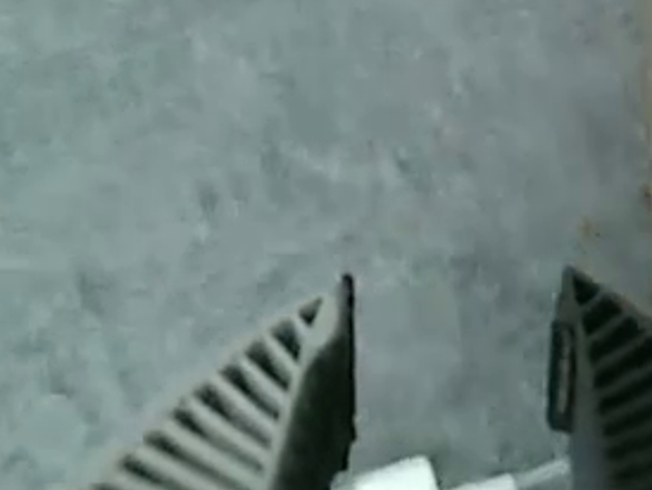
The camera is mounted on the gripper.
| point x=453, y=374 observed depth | 0.250 meters |
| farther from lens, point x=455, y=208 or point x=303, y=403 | Point x=455, y=208 |
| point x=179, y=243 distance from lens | 0.271 meters |
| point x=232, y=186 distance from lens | 0.274 meters |
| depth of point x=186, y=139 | 0.280 meters |
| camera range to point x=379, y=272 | 0.261 meters |
